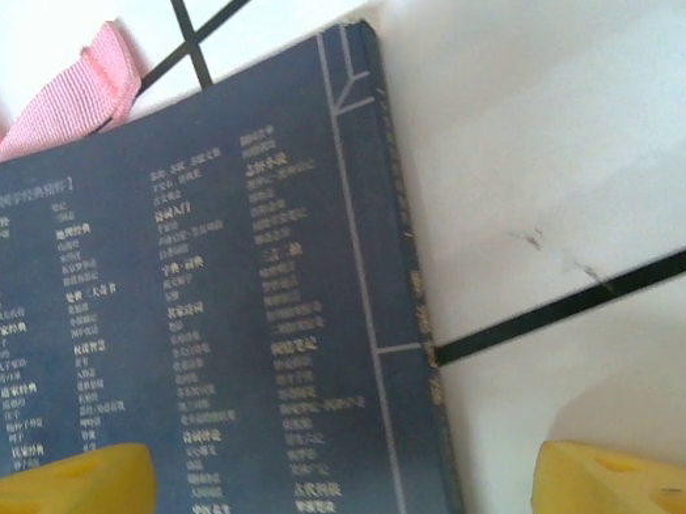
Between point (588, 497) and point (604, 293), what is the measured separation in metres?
0.034

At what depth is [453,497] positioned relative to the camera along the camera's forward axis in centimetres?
9.5

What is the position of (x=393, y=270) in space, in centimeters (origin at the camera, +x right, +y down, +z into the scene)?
(1.0, 0.3, 10.1)

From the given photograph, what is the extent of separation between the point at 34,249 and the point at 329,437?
98 mm

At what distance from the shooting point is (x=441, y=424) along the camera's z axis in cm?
9.7

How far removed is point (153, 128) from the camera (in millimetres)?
130

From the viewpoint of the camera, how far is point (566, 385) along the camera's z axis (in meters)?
0.092

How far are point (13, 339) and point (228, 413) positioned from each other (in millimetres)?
72

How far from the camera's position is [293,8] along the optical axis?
124 mm

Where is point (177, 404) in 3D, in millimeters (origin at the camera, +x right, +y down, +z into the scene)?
(-40, 35, 121)

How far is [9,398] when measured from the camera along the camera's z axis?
14.1 centimetres

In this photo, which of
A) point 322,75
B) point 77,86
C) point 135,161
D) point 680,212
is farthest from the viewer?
point 77,86

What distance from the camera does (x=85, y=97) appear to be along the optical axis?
15.5cm

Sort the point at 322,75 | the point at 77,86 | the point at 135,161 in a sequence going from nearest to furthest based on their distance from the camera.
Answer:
the point at 322,75
the point at 135,161
the point at 77,86

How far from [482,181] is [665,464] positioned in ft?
0.185

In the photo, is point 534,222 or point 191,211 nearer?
point 534,222

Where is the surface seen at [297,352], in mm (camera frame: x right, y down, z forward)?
(-10, 20, 110)

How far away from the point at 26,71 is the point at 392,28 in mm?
133

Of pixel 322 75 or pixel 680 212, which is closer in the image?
pixel 680 212

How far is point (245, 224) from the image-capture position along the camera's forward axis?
4.60 inches

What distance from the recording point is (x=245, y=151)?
0.387ft

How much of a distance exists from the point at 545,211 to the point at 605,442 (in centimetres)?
4.2

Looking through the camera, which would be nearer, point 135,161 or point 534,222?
point 534,222
